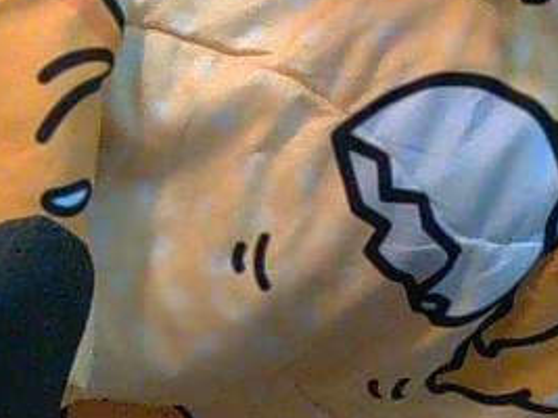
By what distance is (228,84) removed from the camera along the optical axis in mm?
377

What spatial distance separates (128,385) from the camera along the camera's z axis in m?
0.423

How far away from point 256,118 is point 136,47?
2.45 inches

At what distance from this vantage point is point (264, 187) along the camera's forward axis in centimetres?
38.0

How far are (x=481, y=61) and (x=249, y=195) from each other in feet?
0.384

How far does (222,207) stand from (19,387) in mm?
307

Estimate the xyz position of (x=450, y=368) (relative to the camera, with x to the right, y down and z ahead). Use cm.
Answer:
(9.0, 8.4, 44.5)

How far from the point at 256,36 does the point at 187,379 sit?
170 millimetres

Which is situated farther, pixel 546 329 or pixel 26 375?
pixel 546 329

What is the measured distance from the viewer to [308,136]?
1.229 ft

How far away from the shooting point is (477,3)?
37.5 cm

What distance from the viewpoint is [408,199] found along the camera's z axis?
0.371 meters

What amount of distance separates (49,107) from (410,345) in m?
0.207

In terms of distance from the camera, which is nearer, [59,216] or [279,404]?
[59,216]

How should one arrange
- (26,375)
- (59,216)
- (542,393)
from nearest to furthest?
(26,375), (59,216), (542,393)

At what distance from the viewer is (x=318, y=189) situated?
1.232ft

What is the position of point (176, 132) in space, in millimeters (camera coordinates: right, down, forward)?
(-45, -34, 381)

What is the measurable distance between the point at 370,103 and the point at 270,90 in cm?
4.4

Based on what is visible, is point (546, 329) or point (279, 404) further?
point (279, 404)

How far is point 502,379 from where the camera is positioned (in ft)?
1.426

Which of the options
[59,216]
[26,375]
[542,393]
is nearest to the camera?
[26,375]

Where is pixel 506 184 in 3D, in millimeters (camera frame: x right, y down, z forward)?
(99, -10, 368)

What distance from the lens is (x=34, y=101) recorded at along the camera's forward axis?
1.122 feet
